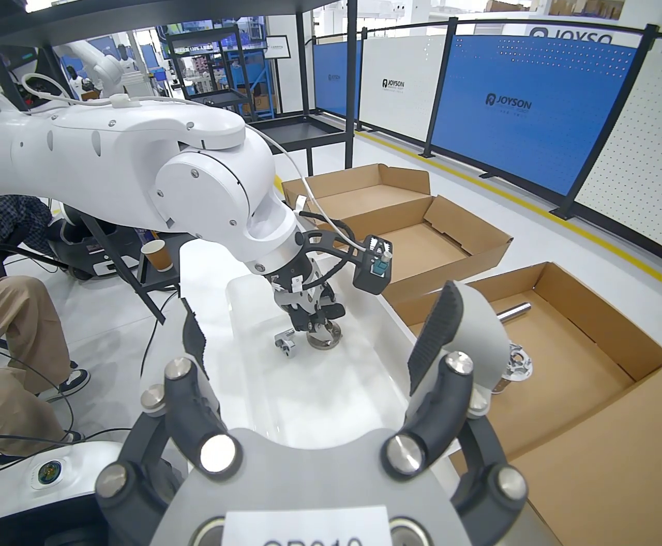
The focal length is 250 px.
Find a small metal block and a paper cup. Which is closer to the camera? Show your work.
Small metal block: at (285, 344), depth ≈ 36.5 cm
Paper cup: at (154, 257), depth ≈ 83.5 cm
Depths: 36.5 < 83.5
Closer: small metal block
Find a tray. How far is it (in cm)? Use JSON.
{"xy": [321, 398], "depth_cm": 31.7}
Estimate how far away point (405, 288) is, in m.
0.420
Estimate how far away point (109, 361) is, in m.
1.006
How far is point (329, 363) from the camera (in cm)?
35.0
